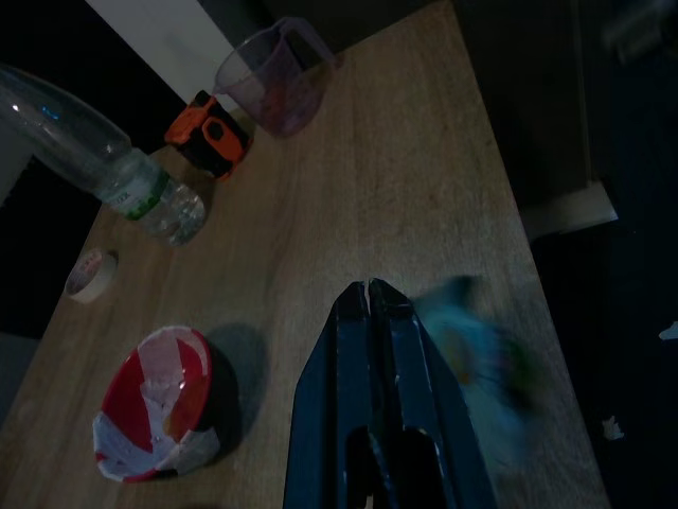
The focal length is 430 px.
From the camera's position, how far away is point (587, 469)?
9.08 inches

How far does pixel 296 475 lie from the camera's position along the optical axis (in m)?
0.062

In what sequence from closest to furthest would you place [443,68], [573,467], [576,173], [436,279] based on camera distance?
[573,467] < [436,279] < [443,68] < [576,173]

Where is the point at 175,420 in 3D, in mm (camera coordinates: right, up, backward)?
(-142, -143, -360)

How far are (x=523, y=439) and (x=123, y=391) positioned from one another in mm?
314

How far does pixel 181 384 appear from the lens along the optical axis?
384 millimetres

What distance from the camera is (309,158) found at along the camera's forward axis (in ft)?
1.647

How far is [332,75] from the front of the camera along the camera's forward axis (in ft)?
1.899

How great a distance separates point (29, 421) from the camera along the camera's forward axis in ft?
1.662

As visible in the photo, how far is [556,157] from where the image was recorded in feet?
3.195

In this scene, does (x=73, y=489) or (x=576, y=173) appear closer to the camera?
(x=73, y=489)

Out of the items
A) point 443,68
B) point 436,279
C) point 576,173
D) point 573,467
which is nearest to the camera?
point 573,467

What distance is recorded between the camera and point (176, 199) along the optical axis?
511 millimetres

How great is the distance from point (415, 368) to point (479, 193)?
1.011ft

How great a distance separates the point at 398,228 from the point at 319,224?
90mm

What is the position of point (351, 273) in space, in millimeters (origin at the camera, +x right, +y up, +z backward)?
(5, -20, -377)

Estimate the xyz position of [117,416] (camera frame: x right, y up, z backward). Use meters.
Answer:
(-0.188, -0.137, -0.354)

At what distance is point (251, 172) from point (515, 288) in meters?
0.366

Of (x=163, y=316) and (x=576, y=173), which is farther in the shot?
(x=576, y=173)

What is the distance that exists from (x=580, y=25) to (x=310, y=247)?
2.180 ft

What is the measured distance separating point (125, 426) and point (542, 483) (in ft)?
1.026

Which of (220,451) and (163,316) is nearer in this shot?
(220,451)

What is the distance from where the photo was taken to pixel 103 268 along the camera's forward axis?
0.581 meters
